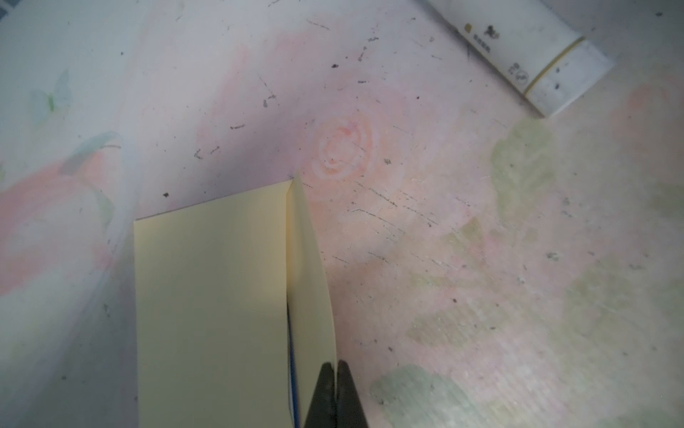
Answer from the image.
The spot at (408, 71) lies at roughly 5.4 inches from the camera.
The camera depth at the spot at (274, 212) is 5.5 inches.
Relative to the spot at (324, 374), the spot at (219, 389) is further back by 1.8 inches.
The straight-line distance between the spot at (274, 212) and the spot at (399, 118) is 3.4 inches.
The range from the camera to the spot at (399, 118) is 5.2 inches.
Measured in 3D, the distance from the spot at (219, 389) to the spot at (440, 304) is 4.9 inches.
